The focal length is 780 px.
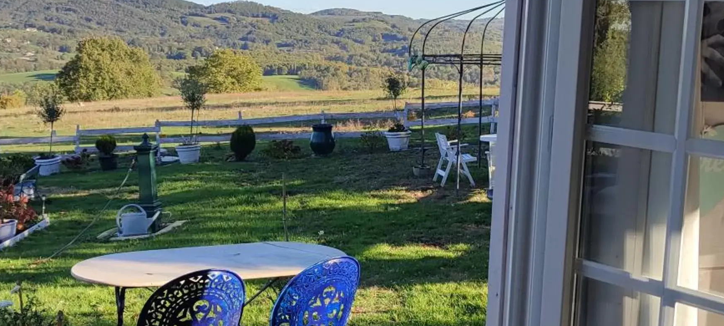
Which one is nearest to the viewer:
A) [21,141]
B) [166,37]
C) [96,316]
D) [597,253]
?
[597,253]

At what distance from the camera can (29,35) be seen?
1089 cm

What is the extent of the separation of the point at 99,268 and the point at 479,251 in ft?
17.4

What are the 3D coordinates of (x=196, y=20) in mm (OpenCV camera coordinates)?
(-2545, -2202, 12136)

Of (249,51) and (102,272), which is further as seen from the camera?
(249,51)

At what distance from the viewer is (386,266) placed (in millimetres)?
7333

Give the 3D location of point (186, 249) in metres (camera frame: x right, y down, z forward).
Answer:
(-0.75, 0.37, 3.38)

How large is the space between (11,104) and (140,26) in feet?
8.76

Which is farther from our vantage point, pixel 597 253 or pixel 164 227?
pixel 164 227

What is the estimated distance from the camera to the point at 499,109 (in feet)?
6.11

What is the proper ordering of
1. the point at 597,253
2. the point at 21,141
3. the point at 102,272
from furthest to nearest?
the point at 21,141, the point at 102,272, the point at 597,253

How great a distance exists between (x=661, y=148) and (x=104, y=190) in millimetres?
9003

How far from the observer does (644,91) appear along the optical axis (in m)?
1.55

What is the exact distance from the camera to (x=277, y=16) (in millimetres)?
12525

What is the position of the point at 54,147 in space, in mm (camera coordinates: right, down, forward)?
(-3785, -188, 9748)

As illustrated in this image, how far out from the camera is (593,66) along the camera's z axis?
1.63 metres

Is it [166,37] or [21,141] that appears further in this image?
[166,37]

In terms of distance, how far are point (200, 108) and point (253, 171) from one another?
1.14 meters

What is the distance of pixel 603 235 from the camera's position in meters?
1.65

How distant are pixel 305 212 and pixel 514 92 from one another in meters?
7.61

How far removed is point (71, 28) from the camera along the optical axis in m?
11.0

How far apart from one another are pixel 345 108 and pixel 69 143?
146 inches

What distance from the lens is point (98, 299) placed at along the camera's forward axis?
21.6 ft
